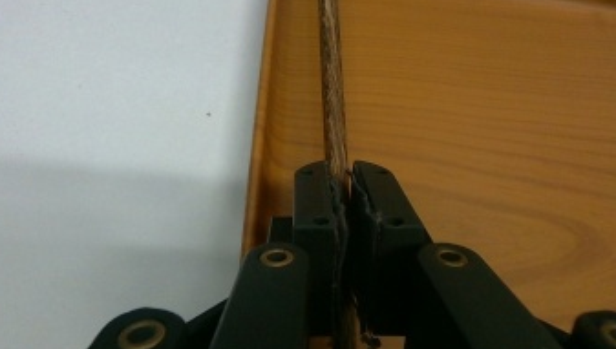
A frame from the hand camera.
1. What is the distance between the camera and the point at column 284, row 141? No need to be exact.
The camera is 135 mm from the point at column 284, row 141.
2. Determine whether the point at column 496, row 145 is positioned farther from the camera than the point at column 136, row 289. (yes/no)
yes
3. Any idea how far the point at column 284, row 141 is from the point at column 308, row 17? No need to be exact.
Estimated: 65 mm.
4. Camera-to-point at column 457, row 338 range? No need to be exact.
Looks like 54 mm.
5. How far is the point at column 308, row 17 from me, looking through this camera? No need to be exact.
Estimated at 168 mm.
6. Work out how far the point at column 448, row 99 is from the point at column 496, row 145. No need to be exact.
Estimated: 24 mm.
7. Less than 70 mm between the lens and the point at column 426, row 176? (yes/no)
no
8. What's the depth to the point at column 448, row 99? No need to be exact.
Looks like 149 mm.
